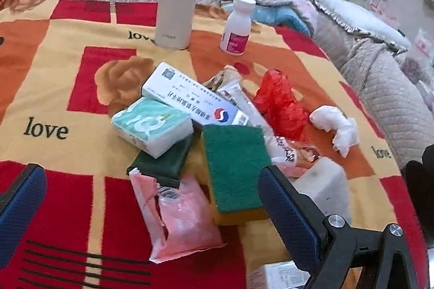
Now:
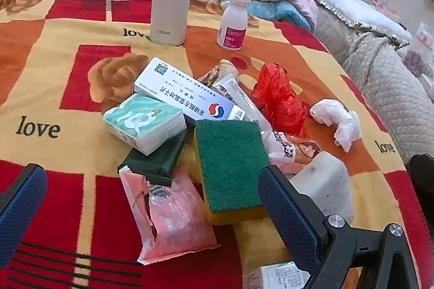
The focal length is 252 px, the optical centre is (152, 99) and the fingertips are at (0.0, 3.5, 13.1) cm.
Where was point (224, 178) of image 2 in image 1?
[231, 180]
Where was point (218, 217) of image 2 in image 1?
[225, 218]
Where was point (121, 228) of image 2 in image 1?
[130, 228]
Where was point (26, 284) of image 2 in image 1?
[36, 284]
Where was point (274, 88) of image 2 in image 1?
[277, 94]
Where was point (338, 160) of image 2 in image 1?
[337, 165]
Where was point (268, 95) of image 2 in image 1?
[270, 100]
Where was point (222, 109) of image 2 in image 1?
[226, 114]
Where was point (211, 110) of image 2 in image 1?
[216, 115]
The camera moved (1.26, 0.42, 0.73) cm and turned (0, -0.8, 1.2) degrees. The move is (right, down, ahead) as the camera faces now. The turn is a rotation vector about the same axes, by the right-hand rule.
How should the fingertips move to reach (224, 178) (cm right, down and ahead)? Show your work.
Same point in image 1: (231, 180)
Lens distortion: small
Corrected for the turn = (231, 180) rotated by (0, 0.8, -1.2) degrees = (237, 179)
Parallax in x = 237 − 224 = 13 px
Pixels from centre = 237 − 152 = 85 px
Depth = (focal length × move right − pixels from centre × move ahead) ÷ parallax = (252 × 1.26 − 85 × 0.73) ÷ 13 = (317.52 − 62.05) ÷ 13 = 255.47 ÷ 13 = 19.7 cm
Right of the camera ≈ 6.1 cm
Down from the camera ≈ 6.6 cm
From the fingertips = (right, down, depth) − fingertips = (6.1, 6.6, 19.7) − (0.0, 3.5, 13.1) = (6.1, 3.1, 6.6) cm
Between the fingers? no
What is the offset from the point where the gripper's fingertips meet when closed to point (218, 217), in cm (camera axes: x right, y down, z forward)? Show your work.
Same point in image 1: (225, 218)
Lens distortion: too large to triangulate
Depth by eye ≈ 16.8 cm
Right of the camera ≈ 4.9 cm
Down from the camera ≈ 8.8 cm
From the fingertips = (right, down, depth) − fingertips = (4.9, 8.8, 16.8) − (0.0, 3.5, 13.1) = (4.9, 5.3, 3.7) cm
Between the fingers? no
